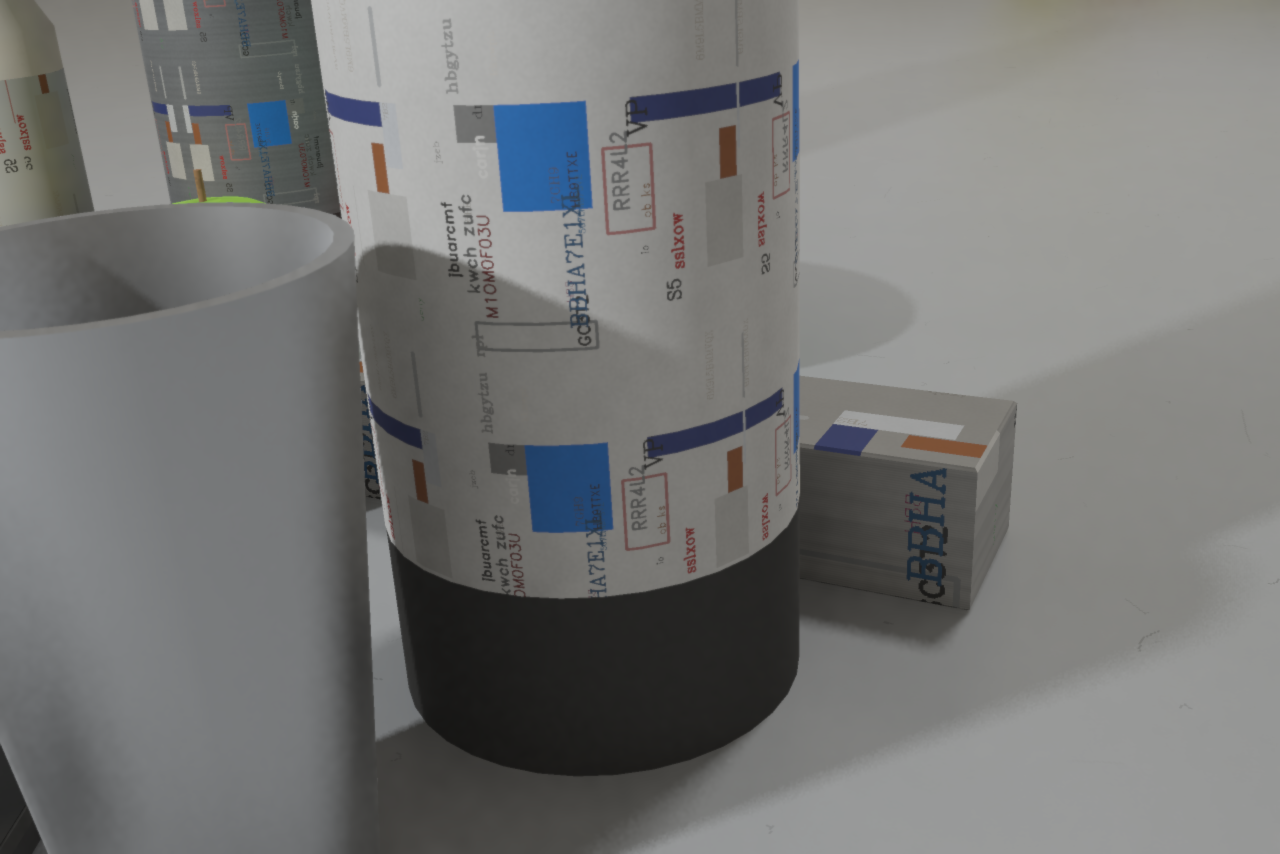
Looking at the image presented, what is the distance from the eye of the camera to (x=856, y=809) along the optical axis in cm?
23.7

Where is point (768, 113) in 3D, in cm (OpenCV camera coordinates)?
(2.2, -5.4, 21.9)

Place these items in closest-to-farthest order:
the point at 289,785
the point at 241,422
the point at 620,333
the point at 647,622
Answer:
the point at 241,422
the point at 289,785
the point at 620,333
the point at 647,622

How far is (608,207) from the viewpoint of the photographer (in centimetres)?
20.7

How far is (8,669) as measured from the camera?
0.570ft

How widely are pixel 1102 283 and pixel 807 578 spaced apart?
27.9 centimetres

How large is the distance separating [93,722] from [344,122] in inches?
4.17

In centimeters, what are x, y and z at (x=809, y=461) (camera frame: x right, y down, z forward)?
(4.0, 0.8, 30.2)

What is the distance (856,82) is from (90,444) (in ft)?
3.321

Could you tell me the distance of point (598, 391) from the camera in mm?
219

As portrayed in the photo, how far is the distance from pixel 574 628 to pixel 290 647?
0.066m

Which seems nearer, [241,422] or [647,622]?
[241,422]

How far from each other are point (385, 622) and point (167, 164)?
1.013 feet

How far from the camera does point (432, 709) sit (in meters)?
0.263

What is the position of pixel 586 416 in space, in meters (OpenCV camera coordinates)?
(-0.009, -0.002, 0.220)

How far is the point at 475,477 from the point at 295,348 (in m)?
0.065

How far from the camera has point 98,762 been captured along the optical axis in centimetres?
17.8

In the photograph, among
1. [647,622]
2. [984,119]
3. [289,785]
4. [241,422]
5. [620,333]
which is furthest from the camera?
[984,119]

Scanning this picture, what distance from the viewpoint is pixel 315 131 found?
1.719 ft

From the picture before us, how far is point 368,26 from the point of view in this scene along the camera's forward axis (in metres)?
0.206

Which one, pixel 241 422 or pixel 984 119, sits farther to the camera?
pixel 984 119

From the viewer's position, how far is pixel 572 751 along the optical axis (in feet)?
0.812

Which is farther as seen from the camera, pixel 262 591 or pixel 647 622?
pixel 647 622
